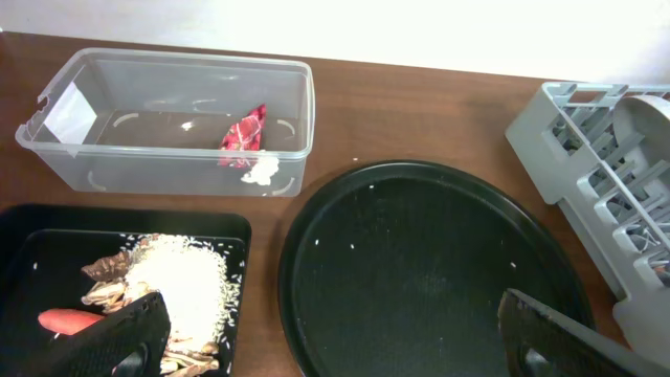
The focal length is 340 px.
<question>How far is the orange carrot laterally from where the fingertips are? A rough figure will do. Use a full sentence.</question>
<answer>Measured left/right from the fingertips, the orange carrot sits 25 cm to the left.</answer>
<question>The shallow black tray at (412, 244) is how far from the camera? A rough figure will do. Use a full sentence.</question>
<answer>As far as I can tell, the shallow black tray at (412, 244) is 44 cm from the camera.</answer>
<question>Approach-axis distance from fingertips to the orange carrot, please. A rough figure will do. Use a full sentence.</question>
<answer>For the fingertips to be even with the orange carrot, the arm must advance 16 cm.</answer>
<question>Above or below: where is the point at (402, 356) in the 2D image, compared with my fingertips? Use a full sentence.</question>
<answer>In the 2D image, the point at (402, 356) is below the fingertips.</answer>
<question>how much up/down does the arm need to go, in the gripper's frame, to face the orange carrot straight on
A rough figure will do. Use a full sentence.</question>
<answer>In the gripper frame, the vertical correction needed to align with the orange carrot is 18 cm down.</answer>
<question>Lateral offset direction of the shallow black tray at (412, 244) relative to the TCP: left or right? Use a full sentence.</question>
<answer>To bring the tool in line with the shallow black tray at (412, 244), nudge it right.</answer>
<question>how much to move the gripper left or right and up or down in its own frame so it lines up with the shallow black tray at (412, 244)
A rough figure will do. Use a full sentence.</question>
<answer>In the tool frame, pointing the fingers straight at the shallow black tray at (412, 244) calls for a shift of 10 cm to the right and 19 cm down.</answer>
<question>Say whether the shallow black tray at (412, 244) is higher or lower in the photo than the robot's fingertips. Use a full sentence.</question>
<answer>In the photo, the shallow black tray at (412, 244) appears higher than the robot's fingertips.</answer>
